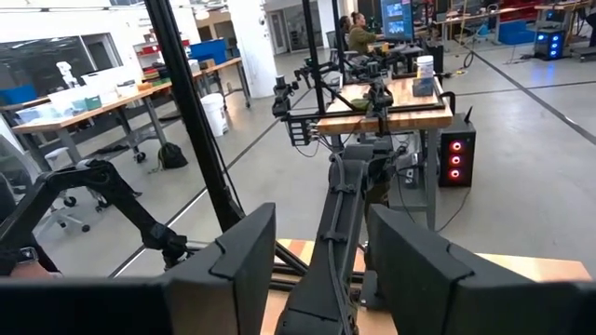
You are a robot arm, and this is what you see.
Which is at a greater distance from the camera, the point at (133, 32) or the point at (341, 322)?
The point at (133, 32)
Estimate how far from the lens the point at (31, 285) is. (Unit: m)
Approx. 0.03 m
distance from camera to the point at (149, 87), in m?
Approx. 3.53 m
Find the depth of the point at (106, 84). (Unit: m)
Approx. 3.37 m
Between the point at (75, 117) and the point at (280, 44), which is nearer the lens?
The point at (75, 117)
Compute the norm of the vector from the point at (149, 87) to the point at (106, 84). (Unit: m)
Approx. 0.44 m
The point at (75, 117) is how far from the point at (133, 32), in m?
Approx. 2.90 m
